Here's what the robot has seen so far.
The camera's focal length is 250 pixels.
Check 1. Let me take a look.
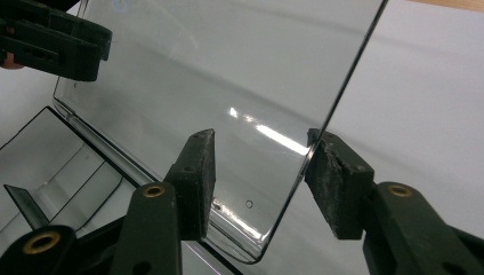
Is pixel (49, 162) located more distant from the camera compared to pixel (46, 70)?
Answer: yes
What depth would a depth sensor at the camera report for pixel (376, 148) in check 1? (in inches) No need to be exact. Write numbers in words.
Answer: six inches
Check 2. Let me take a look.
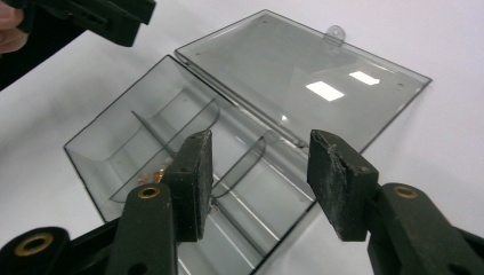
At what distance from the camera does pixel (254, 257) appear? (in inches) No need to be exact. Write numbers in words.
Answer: seven inches
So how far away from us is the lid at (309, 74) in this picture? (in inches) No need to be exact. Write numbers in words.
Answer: nine inches
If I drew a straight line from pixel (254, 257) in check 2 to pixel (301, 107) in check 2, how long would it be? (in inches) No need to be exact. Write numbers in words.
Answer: five inches
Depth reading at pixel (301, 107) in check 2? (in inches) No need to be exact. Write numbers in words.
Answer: nine inches
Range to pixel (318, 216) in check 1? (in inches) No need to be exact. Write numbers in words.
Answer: five inches
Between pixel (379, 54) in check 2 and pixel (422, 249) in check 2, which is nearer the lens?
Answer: pixel (422, 249) in check 2
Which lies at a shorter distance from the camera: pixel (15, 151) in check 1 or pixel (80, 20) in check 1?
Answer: pixel (80, 20) in check 1
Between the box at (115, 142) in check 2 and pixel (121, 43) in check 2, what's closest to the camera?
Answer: pixel (121, 43) in check 2
